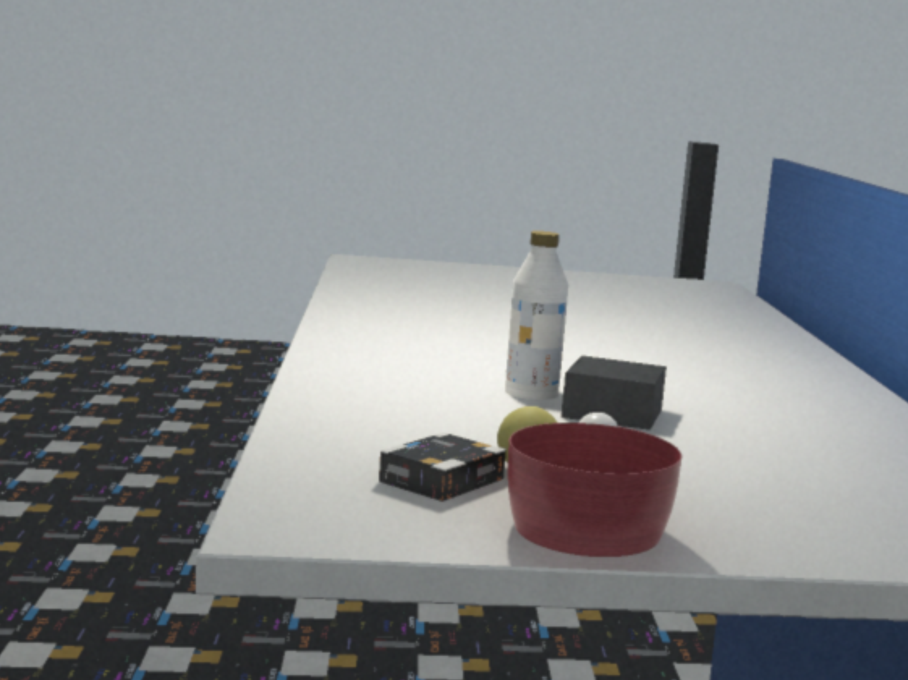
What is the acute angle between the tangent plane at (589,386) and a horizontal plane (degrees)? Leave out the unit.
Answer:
90
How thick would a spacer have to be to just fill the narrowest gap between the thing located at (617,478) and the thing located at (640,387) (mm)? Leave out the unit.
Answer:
246
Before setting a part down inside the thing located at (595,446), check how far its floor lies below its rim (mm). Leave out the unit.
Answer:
60
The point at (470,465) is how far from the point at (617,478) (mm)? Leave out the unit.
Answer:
174
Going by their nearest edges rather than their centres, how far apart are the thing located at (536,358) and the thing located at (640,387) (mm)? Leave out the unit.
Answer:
20
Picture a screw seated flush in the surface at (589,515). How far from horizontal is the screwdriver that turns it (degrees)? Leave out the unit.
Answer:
7
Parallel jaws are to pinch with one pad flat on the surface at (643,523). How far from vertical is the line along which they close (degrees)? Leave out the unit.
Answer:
80
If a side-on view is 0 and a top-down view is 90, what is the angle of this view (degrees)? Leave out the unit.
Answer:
12
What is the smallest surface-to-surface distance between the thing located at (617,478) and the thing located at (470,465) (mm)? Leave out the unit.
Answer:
53
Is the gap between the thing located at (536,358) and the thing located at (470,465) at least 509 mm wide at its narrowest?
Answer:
No.
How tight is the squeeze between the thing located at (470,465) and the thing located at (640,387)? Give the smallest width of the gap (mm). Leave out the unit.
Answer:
207
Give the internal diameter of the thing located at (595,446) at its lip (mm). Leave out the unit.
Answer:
129
